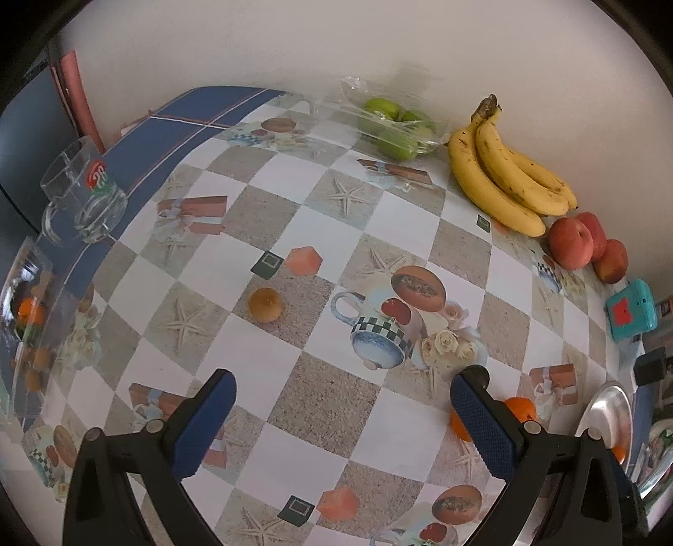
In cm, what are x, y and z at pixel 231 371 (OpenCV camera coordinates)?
(-8.3, 5.8, 18.0)

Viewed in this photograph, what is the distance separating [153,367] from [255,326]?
10.1 centimetres

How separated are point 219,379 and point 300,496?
0.128 metres

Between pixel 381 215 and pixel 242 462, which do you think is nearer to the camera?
pixel 242 462

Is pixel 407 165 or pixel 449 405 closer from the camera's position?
pixel 449 405

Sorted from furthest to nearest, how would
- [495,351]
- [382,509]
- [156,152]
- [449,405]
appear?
[156,152] → [495,351] → [449,405] → [382,509]

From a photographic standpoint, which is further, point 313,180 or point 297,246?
point 313,180

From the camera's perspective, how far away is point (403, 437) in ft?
0.570

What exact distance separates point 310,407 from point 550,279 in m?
0.316

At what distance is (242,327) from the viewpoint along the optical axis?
194mm

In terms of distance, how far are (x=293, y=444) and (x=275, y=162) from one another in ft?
0.926

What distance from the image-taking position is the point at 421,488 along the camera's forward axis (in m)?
0.156

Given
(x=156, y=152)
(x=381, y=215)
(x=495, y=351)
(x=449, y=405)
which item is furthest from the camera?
(x=156, y=152)

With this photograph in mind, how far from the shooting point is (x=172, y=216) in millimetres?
227

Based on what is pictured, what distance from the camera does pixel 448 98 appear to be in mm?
281

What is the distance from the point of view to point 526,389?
19.5cm

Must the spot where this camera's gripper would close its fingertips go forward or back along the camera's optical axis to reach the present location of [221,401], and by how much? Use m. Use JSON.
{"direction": "back", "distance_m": 0.040}

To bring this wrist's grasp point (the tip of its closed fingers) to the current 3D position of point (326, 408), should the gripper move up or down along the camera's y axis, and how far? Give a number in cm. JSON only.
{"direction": "down", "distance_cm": 4.8}

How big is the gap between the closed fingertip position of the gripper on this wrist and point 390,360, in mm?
79

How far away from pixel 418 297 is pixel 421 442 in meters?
0.124

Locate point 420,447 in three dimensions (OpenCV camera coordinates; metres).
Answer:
(0.062, 0.120, 0.171)

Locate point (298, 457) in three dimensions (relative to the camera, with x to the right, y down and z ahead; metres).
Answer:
(-0.031, 0.118, 0.160)

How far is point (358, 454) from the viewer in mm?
165

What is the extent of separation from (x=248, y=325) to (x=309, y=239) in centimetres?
9.4

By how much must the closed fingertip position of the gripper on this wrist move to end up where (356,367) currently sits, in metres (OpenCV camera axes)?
(0.012, 0.021, 0.062)

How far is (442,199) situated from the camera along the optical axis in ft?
0.892

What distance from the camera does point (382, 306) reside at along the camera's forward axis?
21.4 centimetres
